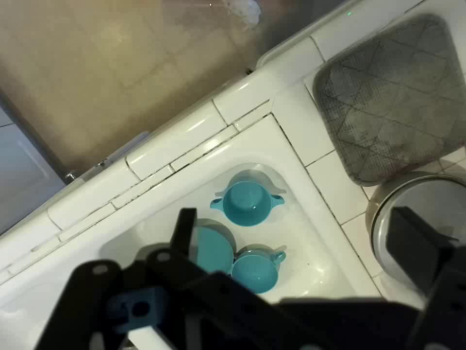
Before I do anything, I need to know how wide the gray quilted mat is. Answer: 19.3 cm
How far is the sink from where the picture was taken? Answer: 52.0 cm
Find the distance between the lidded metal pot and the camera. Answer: 47.3 cm
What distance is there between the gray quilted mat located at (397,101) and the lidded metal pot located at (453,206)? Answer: 15.8 cm
